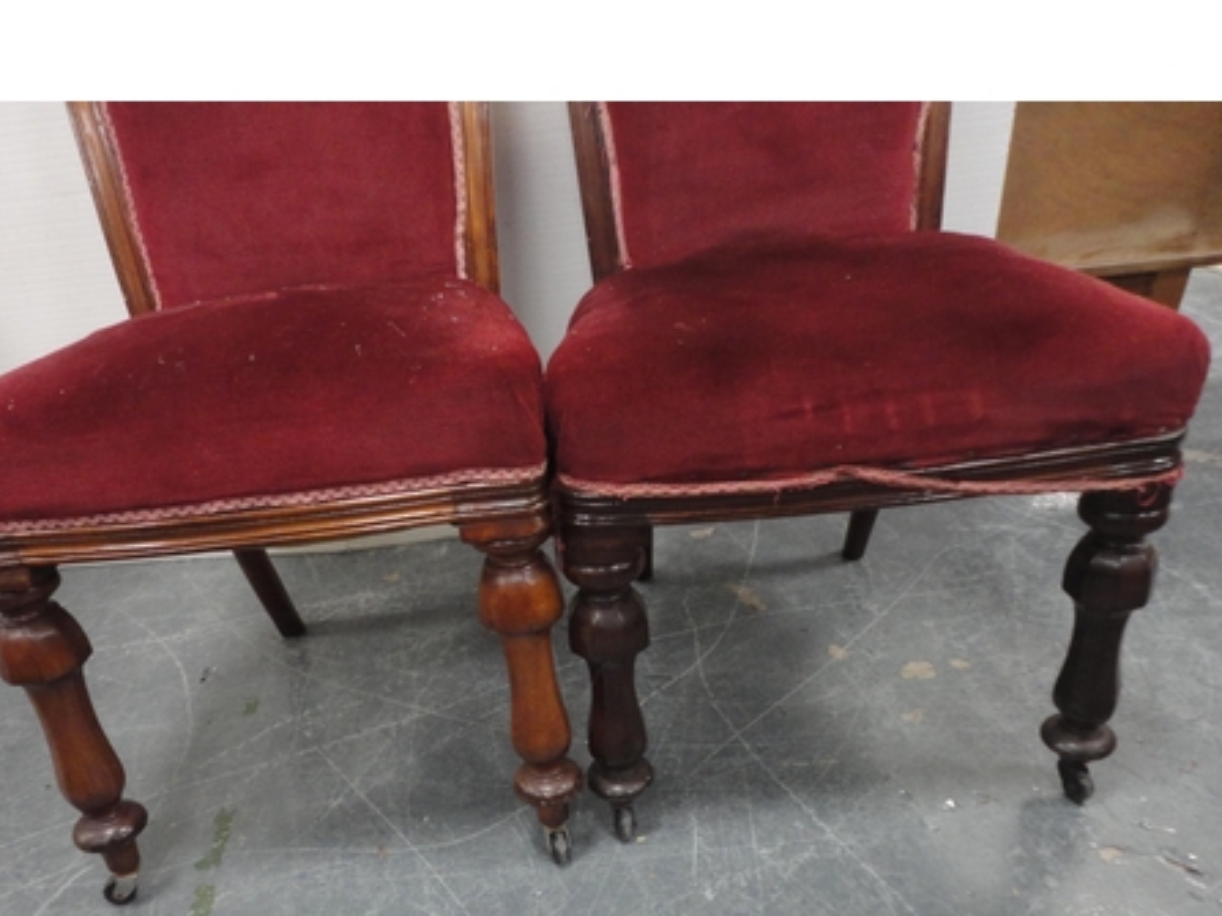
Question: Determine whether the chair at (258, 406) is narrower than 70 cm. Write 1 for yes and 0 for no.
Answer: 1

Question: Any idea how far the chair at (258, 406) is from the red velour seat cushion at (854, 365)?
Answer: 41.6 cm

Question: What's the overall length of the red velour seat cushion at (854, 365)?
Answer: 46.5 cm

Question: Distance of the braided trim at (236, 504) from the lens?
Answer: 78.5 cm

